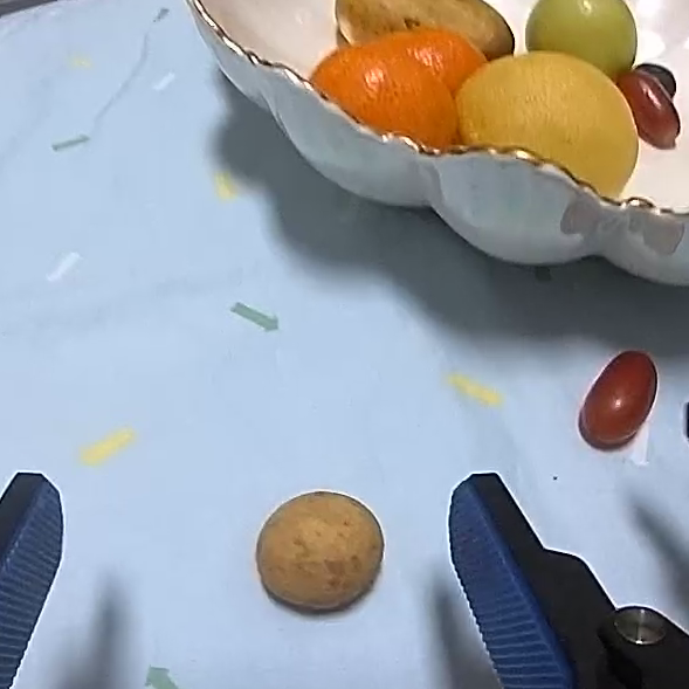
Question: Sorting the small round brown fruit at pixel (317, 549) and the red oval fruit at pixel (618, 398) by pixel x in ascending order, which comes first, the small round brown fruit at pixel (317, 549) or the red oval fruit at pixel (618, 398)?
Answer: the small round brown fruit

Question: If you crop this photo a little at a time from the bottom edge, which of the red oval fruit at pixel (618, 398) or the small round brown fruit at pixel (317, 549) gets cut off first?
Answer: the small round brown fruit

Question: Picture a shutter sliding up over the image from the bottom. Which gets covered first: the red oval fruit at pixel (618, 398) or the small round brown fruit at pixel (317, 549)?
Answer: the small round brown fruit

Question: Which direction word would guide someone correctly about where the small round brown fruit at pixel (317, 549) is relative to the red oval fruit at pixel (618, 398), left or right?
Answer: left

